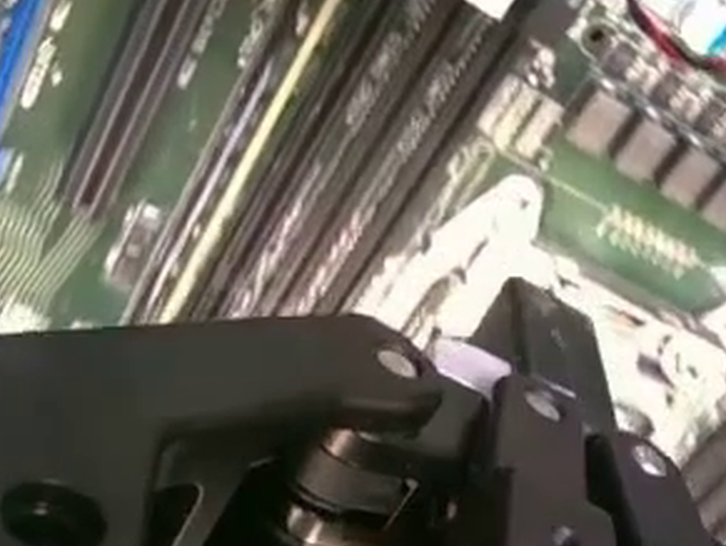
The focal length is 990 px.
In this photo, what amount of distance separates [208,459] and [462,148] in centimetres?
10.2

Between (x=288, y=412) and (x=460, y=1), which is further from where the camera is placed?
(x=460, y=1)

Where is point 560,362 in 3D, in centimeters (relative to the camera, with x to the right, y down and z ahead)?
(2.7, 1.2, 13.2)

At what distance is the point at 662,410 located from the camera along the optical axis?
0.665ft

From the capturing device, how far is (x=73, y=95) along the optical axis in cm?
17.7

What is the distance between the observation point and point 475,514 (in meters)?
0.09

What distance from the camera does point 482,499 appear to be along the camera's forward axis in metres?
0.09

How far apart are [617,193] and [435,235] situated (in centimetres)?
3.5

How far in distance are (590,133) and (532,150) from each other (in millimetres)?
12

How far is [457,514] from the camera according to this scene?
98 mm

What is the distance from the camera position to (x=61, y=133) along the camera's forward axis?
0.591ft

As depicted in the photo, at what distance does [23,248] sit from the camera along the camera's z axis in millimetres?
192

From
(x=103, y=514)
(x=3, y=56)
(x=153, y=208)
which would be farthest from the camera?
(x=153, y=208)

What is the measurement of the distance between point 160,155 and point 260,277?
2.8 centimetres

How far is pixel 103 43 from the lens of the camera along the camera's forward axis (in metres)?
0.17

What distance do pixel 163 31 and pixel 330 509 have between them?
95 mm

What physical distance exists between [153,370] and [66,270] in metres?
0.11

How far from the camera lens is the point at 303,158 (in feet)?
0.59

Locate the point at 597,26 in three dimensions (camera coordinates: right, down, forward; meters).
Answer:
(0.040, -0.042, 0.167)

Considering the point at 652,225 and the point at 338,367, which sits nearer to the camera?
the point at 338,367

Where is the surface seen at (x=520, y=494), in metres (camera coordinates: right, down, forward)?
(0.015, 0.021, 0.090)

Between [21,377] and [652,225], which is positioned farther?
[652,225]

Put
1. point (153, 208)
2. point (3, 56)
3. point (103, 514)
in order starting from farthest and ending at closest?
point (153, 208), point (3, 56), point (103, 514)
